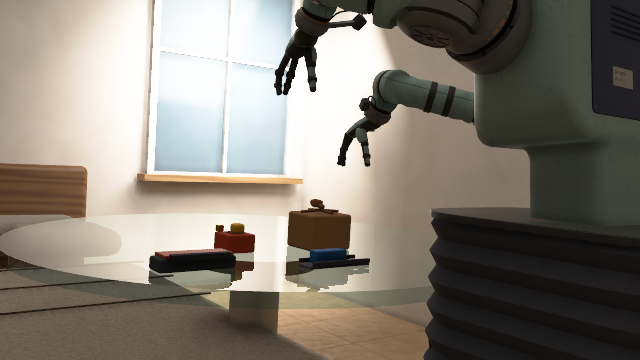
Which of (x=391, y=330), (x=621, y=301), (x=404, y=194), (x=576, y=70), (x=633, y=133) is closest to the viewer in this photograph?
(x=621, y=301)

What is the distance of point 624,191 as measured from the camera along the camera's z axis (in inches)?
31.15

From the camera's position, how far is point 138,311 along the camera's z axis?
1.864 metres

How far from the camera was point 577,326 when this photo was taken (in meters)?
0.692

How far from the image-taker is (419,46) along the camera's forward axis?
3.783m

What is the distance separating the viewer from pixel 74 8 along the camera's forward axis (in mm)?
3649

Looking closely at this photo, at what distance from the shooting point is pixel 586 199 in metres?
0.774

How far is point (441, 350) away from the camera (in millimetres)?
858

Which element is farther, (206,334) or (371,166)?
(371,166)

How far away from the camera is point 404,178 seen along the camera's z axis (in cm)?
386.3

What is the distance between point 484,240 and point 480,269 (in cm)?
3.9

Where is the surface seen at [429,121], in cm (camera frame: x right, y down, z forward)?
(66.9, -35.8, 370.3)

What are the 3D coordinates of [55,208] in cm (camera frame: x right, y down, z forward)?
(-141.8, 15.3, 324.7)

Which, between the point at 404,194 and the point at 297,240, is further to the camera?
the point at 404,194

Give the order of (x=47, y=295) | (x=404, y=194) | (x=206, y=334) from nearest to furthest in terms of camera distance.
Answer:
(x=206, y=334) → (x=47, y=295) → (x=404, y=194)

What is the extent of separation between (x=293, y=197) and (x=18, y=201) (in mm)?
2073

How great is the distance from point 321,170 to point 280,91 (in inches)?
132.87

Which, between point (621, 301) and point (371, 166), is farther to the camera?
point (371, 166)

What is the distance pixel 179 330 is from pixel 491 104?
1.214 metres

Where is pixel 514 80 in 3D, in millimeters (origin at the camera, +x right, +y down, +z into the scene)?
(242, -124, 754)

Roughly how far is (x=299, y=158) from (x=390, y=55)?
1.158 meters

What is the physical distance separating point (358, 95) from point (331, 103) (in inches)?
12.05

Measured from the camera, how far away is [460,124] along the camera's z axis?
11.516 feet
